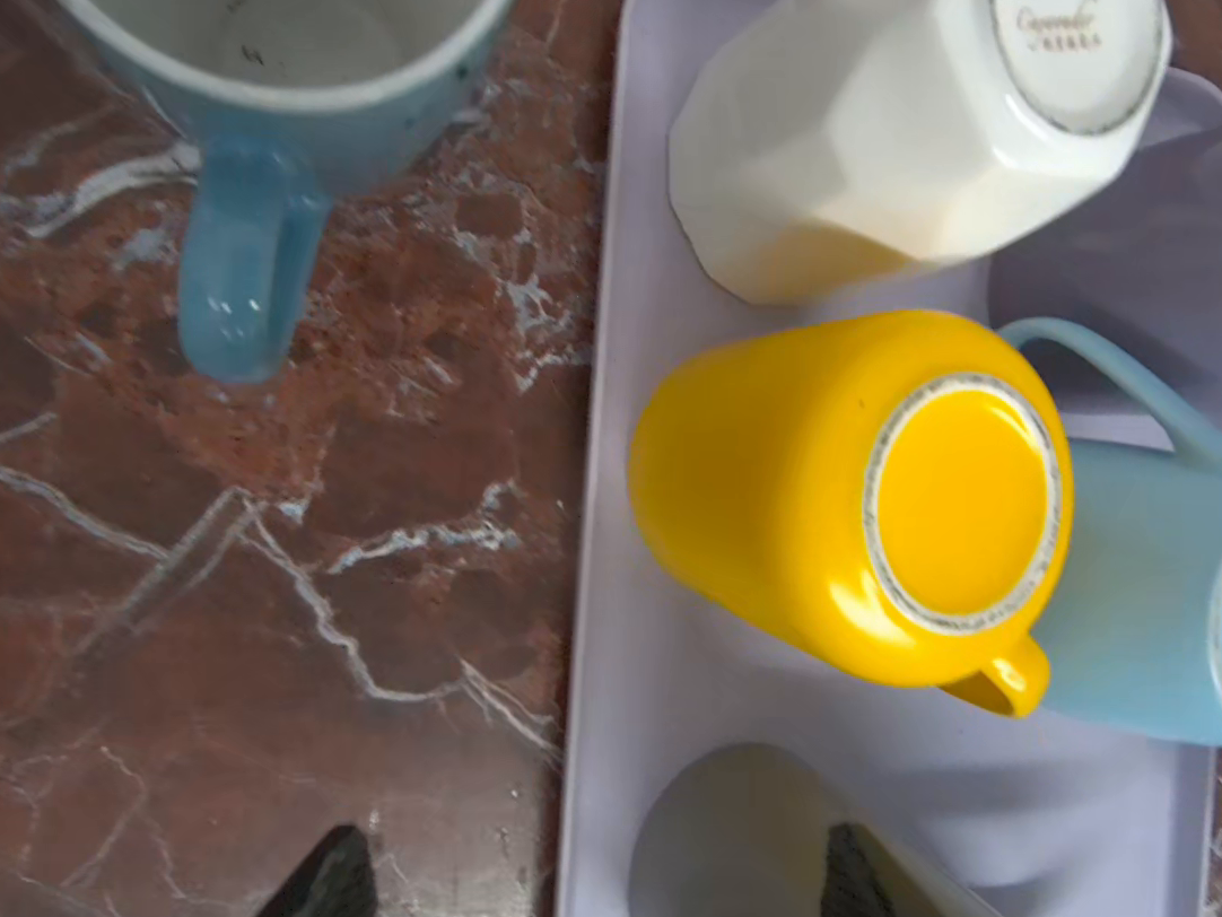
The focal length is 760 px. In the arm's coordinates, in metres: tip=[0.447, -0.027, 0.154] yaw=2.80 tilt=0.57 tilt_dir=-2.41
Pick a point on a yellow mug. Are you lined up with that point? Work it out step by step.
Yellow mug: at (848, 462)
Where the gripper would land: (453, 631)
Gap right in the picture: about 0.066 m
Gap up in the picture: about 0.048 m
Picture right, in the arm's axes = (cos(yaw), sin(yaw)) = (cos(2.80), sin(2.80)) = (-0.942, 0.335)
Picture up, in the arm's axes = (-sin(yaw), cos(yaw)) = (-0.335, -0.942)
Move = gap right * picture right + gap up * picture up = 0.066 * (-0.942, 0.335) + 0.048 * (-0.335, -0.942) = (-0.078, -0.023) m
New position = tip + move = (0.447, -0.027) + (-0.078, -0.023) = (0.369, -0.050) m
Length of the move = sqrt((-0.078)^2 + (-0.023)^2) = 0.081 m
Lined up (within 0.02 m)? 0.081 >= 0.02, so no
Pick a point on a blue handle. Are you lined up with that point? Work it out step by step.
Blue handle: at (1203, 444)
Where the gripper would land: (453, 631)
Gap right in the picture: about 0.182 m
Gap up in the picture: about 0.052 m
Picture right, in the arm's axes = (cos(yaw), sin(yaw)) = (cos(2.80), sin(2.80)) = (-0.942, 0.335)
Picture up, in the arm's axes = (-sin(yaw), cos(yaw)) = (-0.335, -0.942)
Move = gap right * picture right + gap up * picture up = 0.182 * (-0.942, 0.335) + 0.052 * (-0.335, -0.942) = (-0.189, 0.012) m
New position = tip + move = (0.447, -0.027) + (-0.189, 0.012) = (0.258, -0.015) m
Length of the move = sqrt((-0.189)^2 + 0.012^2) = 0.189 m
Lined up (within 0.02 m)? 0.189 >= 0.02, so no
